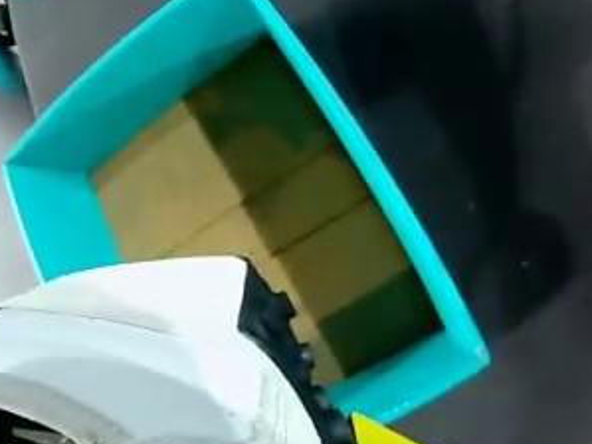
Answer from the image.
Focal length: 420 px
From this vantage point, how far off is the point at (537, 123) (centimeters)? 37.4 centimetres
Of the point at (177, 92) and the point at (187, 46), which has the smaller depth? the point at (187, 46)
Please report the distance between the lens and the point at (569, 425). In centimeters, please. 34.8 centimetres
Give me the depth of the point at (18, 125). In centimeters, please. 105.6 centimetres
Depth of the point at (187, 171) from the viewer (centimeters)? 44.7 centimetres
